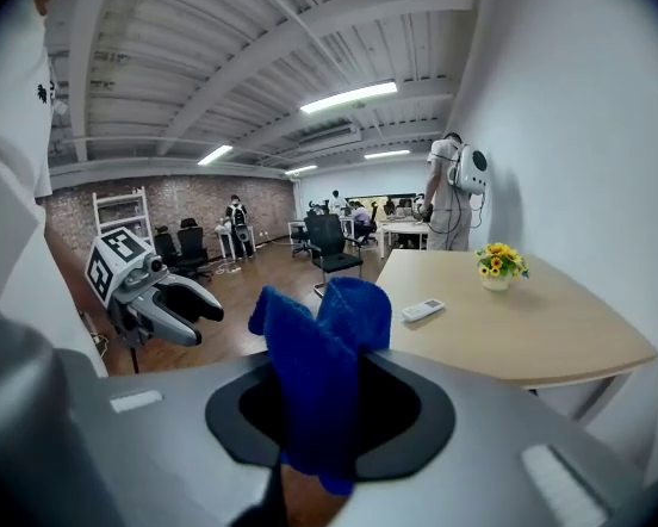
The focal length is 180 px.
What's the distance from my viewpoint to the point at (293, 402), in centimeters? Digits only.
7.9

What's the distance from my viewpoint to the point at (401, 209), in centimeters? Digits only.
327.0

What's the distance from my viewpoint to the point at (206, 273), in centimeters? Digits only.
325.1

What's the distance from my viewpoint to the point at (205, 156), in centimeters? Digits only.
258.2

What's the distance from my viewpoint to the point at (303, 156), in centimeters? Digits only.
448.5

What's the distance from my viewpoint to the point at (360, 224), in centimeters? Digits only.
427.7

